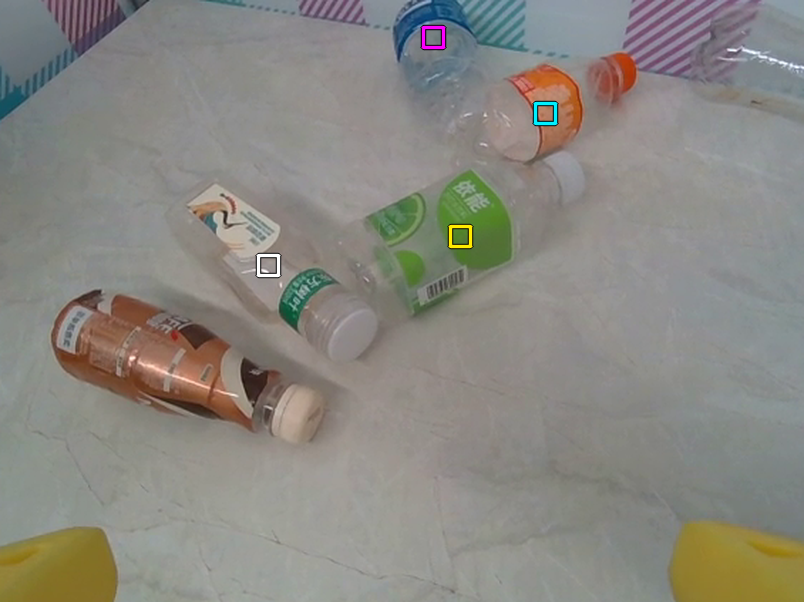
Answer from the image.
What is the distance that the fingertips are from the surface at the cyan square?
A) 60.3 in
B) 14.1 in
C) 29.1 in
B)
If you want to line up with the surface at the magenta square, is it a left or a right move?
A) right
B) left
A)
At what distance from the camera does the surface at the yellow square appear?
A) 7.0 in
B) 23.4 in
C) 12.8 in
C)
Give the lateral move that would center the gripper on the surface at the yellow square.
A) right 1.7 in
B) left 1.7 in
A)
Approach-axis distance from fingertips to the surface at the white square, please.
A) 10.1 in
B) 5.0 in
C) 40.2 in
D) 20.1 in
A)
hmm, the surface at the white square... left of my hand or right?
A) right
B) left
B)
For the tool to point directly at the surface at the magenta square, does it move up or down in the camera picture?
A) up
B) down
A)
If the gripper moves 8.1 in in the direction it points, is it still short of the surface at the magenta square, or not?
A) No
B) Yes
B)
